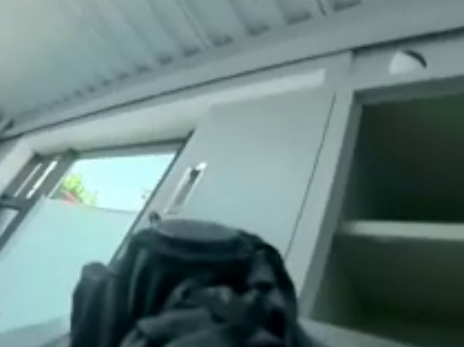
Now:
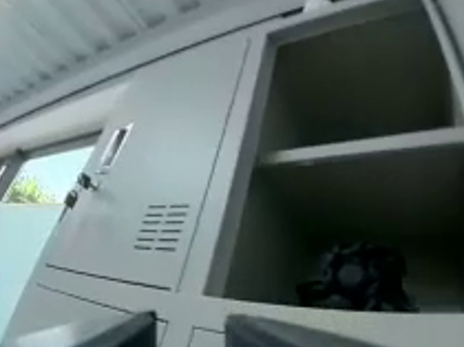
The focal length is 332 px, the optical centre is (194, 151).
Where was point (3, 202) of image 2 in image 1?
[49, 197]
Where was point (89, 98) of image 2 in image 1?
[147, 110]
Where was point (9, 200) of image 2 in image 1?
[56, 195]
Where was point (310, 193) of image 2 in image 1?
[380, 264]
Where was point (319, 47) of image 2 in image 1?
[405, 113]
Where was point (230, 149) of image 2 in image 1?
[313, 215]
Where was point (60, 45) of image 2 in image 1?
[124, 54]
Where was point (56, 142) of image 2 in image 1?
[109, 147]
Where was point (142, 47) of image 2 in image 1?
[206, 66]
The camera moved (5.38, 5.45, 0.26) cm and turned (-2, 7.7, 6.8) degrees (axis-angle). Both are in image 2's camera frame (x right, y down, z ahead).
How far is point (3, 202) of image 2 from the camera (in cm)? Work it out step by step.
In image 1: (49, 197)
Lens distortion: too large to triangulate
Estimated depth ≈ 274.0 cm
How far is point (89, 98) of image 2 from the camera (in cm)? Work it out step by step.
In image 1: (147, 110)
Lens distortion: small
Without the rotation = (147, 110) rotated by (2, -7.7, -6.8) degrees = (95, 106)
Disparity in y = 106 - 98 = 8 px, too small to triangulate
Estimated depth ≈ 212.0 cm
